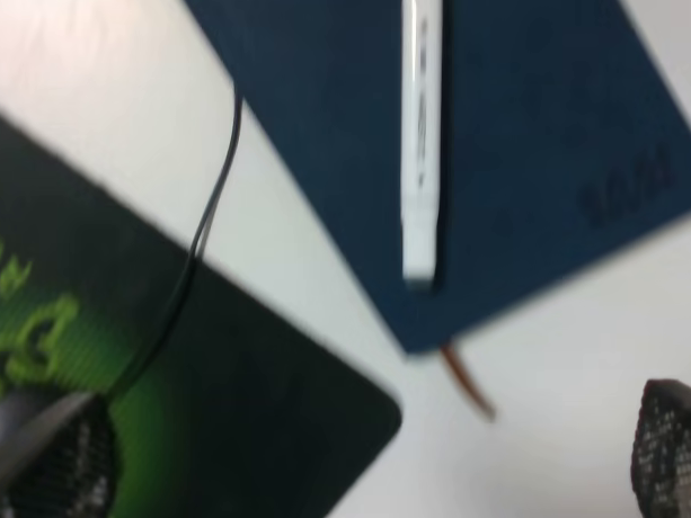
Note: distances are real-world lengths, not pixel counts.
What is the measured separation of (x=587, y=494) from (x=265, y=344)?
171 millimetres

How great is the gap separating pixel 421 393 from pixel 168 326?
123 millimetres

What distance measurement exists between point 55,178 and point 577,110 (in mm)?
230

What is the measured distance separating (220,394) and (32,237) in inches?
4.42

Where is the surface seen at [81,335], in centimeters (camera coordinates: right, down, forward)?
(-12.3, 3.6, 32.3)

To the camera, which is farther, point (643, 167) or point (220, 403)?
point (220, 403)

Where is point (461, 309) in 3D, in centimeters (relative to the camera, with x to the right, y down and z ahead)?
(5.2, 2.2, 30.4)

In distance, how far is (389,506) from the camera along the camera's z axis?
33.4 centimetres

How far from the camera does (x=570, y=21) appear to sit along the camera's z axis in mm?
283

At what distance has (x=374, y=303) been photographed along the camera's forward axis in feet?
1.008

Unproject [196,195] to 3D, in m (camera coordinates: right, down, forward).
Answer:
(-0.068, -0.029, 0.316)

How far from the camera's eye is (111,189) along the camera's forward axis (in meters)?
0.315

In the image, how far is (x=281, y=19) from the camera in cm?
28.8

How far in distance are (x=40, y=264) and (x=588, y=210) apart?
246 mm

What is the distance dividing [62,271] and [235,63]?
12.4 centimetres

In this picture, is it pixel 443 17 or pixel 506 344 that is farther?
pixel 506 344

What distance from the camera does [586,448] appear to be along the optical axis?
32.9cm

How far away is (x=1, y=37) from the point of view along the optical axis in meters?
0.307

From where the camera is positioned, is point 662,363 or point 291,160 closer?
point 291,160

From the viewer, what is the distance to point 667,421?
0.106 meters

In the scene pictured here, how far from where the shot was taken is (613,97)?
0.942 feet
